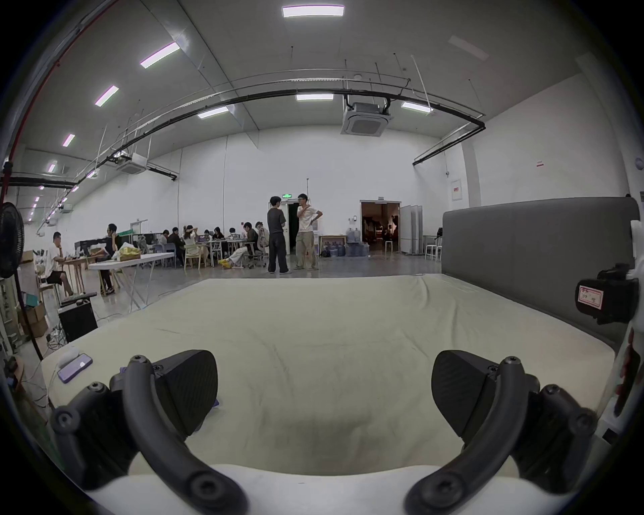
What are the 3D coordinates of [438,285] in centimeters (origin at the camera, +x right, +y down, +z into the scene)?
(74.1, 17.6, 106.7)

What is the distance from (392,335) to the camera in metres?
0.57

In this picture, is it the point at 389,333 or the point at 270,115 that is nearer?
the point at 389,333

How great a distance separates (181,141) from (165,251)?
5.38 metres

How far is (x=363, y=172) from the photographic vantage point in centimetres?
686.9

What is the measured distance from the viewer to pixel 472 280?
3.286ft

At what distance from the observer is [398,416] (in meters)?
0.26

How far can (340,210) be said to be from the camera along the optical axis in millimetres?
7044

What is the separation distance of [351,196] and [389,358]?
23.282 feet

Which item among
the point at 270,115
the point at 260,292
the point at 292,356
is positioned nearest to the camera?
the point at 292,356

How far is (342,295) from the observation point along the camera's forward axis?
1.02m

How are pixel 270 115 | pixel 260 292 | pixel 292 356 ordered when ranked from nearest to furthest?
pixel 292 356 < pixel 260 292 < pixel 270 115

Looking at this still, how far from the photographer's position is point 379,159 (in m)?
6.79

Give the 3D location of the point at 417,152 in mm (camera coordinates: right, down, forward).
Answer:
(4085, -4523, 6722)

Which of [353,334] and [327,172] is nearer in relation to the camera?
[353,334]

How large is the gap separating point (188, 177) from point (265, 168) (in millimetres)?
3729

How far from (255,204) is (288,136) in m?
3.08

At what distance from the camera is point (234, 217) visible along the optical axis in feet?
22.90

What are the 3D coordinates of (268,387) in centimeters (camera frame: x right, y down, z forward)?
(-12.3, 29.7, 36.2)

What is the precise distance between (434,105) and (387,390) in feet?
16.17

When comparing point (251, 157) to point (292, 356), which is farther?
point (251, 157)

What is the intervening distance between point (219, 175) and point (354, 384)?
8.55m

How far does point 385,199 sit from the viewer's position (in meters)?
7.01
